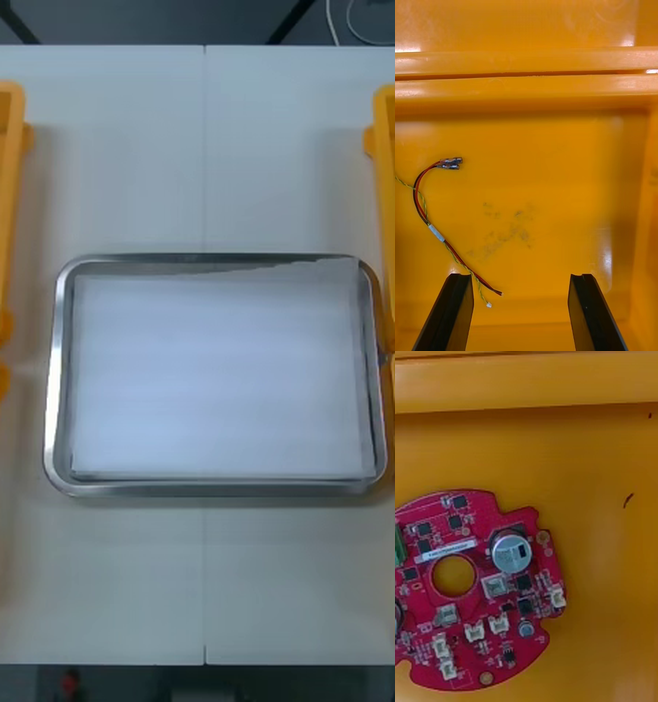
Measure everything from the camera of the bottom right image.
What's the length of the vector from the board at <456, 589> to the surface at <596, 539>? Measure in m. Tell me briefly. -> About 0.068 metres.
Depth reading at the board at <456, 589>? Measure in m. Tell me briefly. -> Roughly 0.238 metres.
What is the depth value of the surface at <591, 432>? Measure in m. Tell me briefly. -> That's 0.232 metres.
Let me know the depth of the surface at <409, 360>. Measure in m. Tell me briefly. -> The surface at <409, 360> sits about 0.153 metres away.
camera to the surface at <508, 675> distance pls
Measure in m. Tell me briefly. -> The depth is 0.245 metres.
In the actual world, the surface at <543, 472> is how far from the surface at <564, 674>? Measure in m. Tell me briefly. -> I'd say 0.102 metres.
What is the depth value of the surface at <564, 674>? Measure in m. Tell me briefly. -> Roughly 0.266 metres from the viewpoint.
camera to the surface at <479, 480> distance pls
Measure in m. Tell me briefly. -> The surface at <479, 480> sits about 0.231 metres away.
